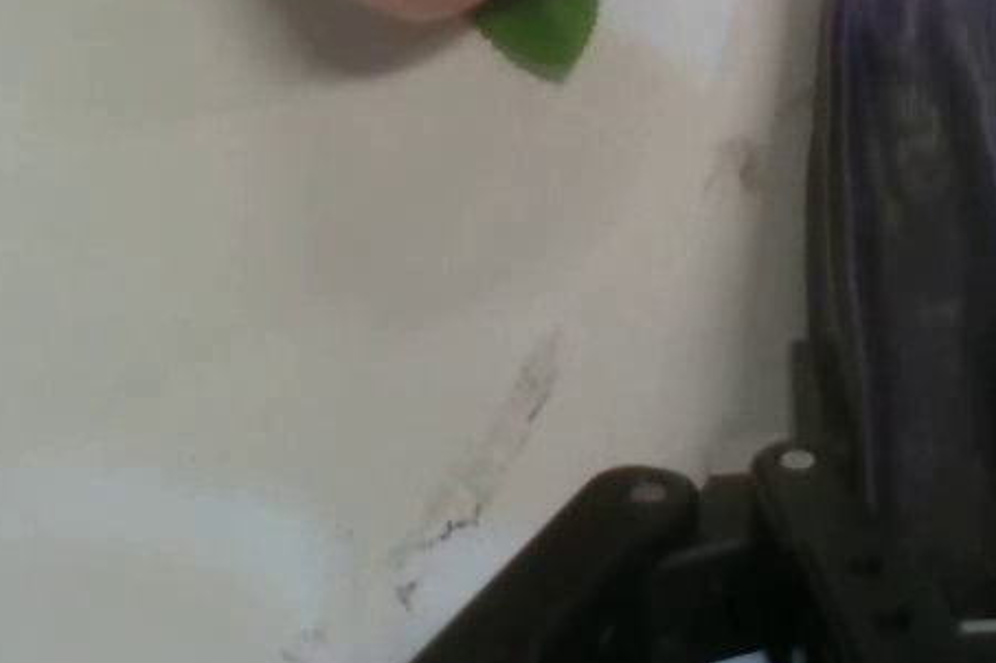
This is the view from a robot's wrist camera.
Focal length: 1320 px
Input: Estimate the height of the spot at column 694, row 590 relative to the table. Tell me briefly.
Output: The spot at column 694, row 590 is 4.0 inches above the table.
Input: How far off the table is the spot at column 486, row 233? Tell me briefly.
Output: The spot at column 486, row 233 is 0.0 inches above the table.
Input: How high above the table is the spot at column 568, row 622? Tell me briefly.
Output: Relative to the table, the height of the spot at column 568, row 622 is 4.7 inches.
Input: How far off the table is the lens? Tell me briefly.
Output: The camera is 9.4 inches above the table.
